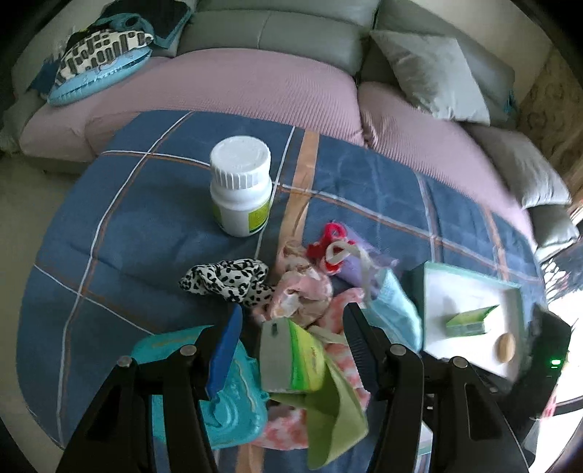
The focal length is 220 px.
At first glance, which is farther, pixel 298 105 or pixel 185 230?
pixel 298 105

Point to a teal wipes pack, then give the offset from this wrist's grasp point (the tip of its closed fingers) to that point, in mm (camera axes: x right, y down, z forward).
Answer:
(233, 404), offset (-32, 53, -27)

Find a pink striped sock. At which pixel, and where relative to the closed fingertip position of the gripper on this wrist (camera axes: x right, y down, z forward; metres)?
[335,311], offset (0.041, 0.020, 0.062)

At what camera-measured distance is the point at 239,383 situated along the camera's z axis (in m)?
0.110

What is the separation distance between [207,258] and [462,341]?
339mm

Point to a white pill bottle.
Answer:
(240, 185)

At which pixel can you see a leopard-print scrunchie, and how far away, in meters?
(229,278), 0.166 meters

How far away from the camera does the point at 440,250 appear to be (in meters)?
0.274

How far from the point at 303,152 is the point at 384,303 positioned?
0.788 feet

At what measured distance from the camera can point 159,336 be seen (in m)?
0.117

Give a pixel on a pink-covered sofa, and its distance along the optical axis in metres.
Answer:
(255, 87), 0.402 metres

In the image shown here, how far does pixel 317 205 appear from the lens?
26.5 centimetres

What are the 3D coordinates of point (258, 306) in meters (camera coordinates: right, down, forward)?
(-0.025, 0.044, 0.171)

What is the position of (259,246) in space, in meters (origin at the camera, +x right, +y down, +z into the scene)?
(-0.032, -0.004, 0.234)

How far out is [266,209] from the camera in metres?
0.222

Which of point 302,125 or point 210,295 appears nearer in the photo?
point 210,295

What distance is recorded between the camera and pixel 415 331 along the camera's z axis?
0.530 ft

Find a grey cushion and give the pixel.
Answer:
(430, 72)

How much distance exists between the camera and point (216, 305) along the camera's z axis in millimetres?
201

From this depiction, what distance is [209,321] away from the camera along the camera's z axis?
19.3 centimetres

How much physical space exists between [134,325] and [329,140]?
0.373 m

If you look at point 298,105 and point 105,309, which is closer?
point 105,309

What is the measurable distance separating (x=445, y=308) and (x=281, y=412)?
0.234 m
